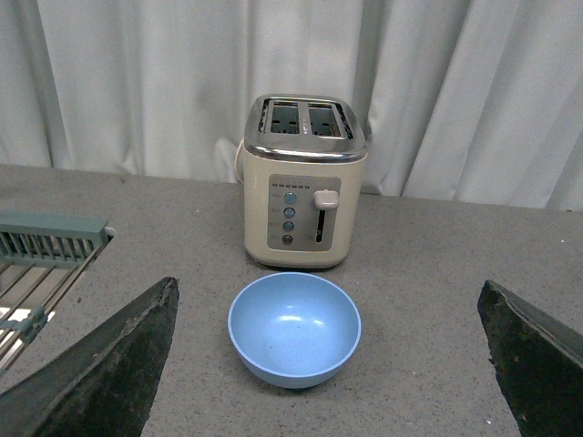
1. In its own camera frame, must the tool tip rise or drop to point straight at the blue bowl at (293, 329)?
Down in the wrist-cam view.
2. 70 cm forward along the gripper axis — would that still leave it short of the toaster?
no
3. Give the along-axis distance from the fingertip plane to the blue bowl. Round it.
The blue bowl is 23 cm ahead.
